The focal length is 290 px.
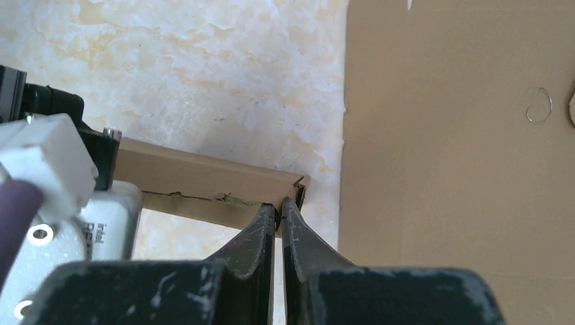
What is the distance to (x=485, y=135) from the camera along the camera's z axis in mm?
275

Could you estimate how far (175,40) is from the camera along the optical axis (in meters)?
0.307

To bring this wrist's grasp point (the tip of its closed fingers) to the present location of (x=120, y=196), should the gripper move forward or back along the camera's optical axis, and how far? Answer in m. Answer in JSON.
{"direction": "back", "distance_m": 0.063}

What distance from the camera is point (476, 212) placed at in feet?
0.899

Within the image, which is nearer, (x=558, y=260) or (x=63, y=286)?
(x=63, y=286)

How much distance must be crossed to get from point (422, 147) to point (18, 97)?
0.943ft

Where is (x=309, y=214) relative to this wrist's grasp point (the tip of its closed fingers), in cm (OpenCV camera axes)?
(2.5, 2.8, 13.9)

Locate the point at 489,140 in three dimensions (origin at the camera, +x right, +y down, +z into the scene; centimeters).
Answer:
(19.1, -2.3, 27.5)

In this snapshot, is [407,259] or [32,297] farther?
[407,259]

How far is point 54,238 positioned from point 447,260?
299mm

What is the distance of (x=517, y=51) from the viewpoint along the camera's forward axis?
274 mm

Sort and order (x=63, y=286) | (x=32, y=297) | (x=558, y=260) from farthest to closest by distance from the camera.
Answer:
(x=558, y=260) → (x=32, y=297) → (x=63, y=286)

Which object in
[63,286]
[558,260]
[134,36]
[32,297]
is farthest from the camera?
[134,36]

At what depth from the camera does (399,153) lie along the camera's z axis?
28.2 cm

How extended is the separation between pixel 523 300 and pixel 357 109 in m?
0.234

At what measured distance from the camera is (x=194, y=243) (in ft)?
0.976

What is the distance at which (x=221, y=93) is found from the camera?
0.301 metres

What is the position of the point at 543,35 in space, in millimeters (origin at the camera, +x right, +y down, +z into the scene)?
(240, -121, 272)

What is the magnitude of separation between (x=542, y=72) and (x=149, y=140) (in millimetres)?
390

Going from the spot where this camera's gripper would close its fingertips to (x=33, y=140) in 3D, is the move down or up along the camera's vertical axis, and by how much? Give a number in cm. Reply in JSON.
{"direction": "up", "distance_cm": 2.6}

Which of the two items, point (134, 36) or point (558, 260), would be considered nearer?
point (558, 260)

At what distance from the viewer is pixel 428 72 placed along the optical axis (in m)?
0.282

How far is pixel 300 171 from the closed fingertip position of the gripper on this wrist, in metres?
0.143

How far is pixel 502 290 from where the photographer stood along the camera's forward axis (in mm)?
269

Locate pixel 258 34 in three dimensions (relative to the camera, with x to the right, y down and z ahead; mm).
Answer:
(-30, -133, 299)

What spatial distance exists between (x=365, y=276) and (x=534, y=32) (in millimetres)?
356

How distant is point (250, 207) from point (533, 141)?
277 millimetres
